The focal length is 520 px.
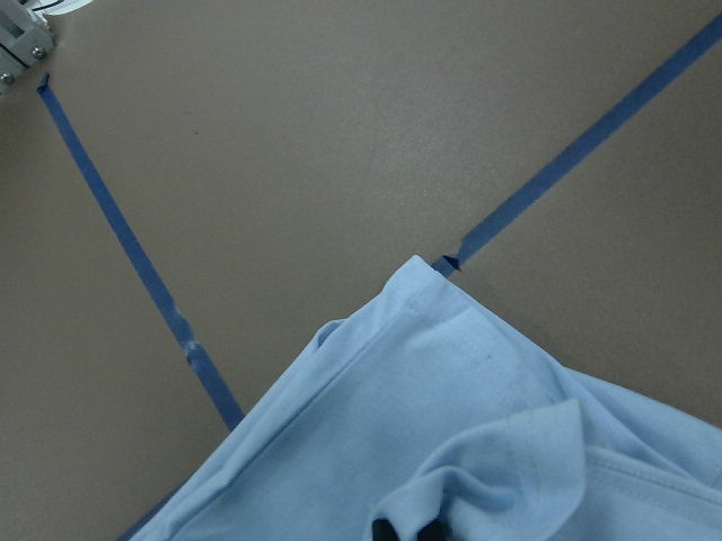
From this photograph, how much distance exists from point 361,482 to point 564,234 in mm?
140

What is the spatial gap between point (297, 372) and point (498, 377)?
0.088 meters

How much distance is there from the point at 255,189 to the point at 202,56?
0.134 m

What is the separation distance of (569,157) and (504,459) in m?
0.145

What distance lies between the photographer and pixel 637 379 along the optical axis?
8.00 inches

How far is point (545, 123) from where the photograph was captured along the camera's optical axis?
0.858 feet

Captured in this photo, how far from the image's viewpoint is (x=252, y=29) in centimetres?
36.5

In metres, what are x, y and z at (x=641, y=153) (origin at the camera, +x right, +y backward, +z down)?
(0.128, -0.239, -0.053)

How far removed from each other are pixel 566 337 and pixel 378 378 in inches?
3.18

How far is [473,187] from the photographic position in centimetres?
26.0

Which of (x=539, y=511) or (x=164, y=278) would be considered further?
(x=164, y=278)

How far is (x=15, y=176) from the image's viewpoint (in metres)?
0.384

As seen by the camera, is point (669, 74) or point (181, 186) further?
point (181, 186)

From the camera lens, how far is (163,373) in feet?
0.897

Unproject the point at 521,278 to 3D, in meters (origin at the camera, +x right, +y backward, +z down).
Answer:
(0.071, -0.234, 0.005)

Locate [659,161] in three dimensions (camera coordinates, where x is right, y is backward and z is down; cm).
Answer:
(13.4, -23.5, -4.8)

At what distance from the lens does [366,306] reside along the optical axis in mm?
243

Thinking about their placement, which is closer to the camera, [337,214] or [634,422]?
[634,422]

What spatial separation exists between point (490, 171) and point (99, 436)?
0.792ft

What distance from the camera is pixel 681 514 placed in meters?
0.175

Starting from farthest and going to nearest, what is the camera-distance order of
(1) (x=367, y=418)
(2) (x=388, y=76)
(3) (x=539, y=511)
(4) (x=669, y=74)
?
(2) (x=388, y=76), (4) (x=669, y=74), (1) (x=367, y=418), (3) (x=539, y=511)

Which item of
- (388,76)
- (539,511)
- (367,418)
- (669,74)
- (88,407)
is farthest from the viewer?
(388,76)

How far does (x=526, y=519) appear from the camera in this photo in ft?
0.599
